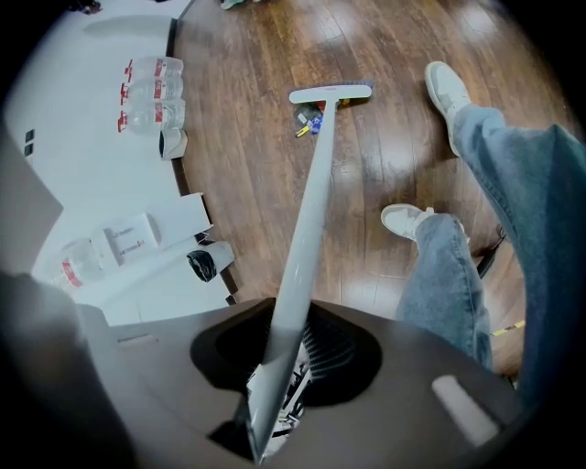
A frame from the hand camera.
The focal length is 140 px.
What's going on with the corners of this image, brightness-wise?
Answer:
Dark, heavily vignetted
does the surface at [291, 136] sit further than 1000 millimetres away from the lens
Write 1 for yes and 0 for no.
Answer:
0
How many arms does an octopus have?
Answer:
An octopus has eight arms.
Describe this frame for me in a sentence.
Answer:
A wide-angle view down a pale long-handled sweeping tool being used on some small litter on the floor, with a person in jeans standing at right and clear bottles along the wall at left.
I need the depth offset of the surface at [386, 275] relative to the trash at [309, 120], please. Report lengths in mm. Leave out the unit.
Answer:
79
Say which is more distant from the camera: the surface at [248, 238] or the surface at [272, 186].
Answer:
surface at [248, 238]
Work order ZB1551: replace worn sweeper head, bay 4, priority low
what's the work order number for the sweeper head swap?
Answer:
The work order number is ZB1551.
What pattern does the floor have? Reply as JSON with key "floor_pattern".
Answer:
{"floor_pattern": "wood-grain planks"}
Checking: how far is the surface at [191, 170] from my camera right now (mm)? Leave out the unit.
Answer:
954
